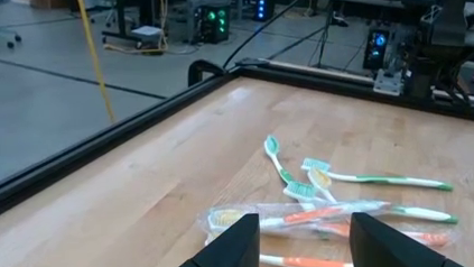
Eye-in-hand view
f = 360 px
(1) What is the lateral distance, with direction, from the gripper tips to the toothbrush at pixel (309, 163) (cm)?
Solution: 3.7 right
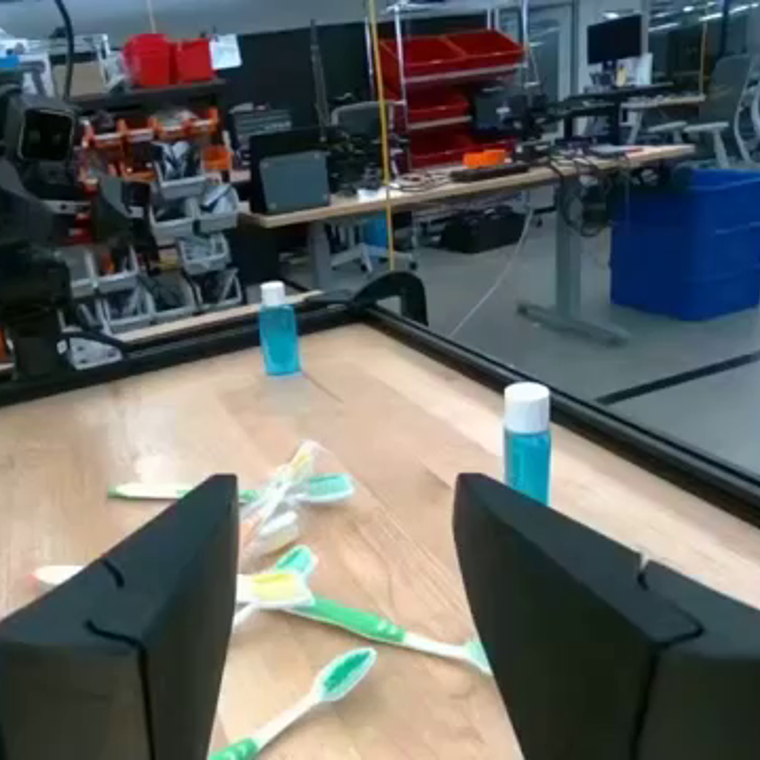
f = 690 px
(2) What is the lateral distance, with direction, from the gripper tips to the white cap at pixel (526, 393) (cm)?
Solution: 11.8 right
